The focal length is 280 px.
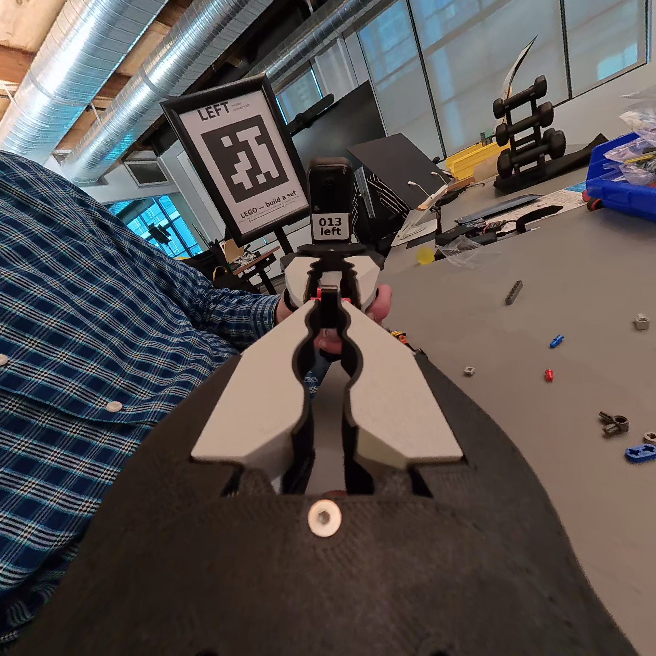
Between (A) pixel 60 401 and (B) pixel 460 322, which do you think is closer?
(A) pixel 60 401

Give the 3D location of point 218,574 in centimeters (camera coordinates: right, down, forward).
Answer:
(-1.7, 3.8, 4.3)

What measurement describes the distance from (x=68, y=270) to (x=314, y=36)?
4.83 metres

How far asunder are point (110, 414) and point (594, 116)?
18.410ft

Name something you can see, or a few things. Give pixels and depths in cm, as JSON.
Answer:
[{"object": "grey table", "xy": [596, 523], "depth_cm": 15.1}, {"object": "grey beam", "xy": [514, 292], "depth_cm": 36.7}]

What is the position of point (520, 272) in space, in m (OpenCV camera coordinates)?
(0.298, -0.085, 0.425)

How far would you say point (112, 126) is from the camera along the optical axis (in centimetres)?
335.4

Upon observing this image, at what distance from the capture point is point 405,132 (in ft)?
13.99

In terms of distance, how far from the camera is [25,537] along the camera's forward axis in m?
0.18

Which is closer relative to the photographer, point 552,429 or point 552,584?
point 552,584

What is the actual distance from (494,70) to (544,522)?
547.6 cm

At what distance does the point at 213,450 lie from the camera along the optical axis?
0.212 feet

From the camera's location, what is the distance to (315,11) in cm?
358.0

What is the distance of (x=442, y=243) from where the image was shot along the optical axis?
761mm

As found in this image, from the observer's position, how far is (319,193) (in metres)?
0.28

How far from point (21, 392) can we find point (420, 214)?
1157 mm

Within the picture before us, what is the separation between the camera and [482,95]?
12.551 ft

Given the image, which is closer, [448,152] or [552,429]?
[552,429]
